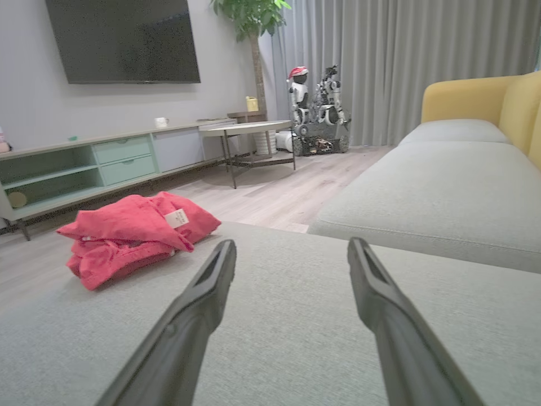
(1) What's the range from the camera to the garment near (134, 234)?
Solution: About 41.7 cm.
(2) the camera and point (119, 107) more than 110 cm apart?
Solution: Yes.
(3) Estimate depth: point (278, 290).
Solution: About 32.9 cm.
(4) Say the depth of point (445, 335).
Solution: About 22.9 cm.
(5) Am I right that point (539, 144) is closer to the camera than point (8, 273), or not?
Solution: Yes.
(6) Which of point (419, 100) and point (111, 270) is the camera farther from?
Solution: Point (419, 100).
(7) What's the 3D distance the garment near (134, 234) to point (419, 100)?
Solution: About 361.2 cm.
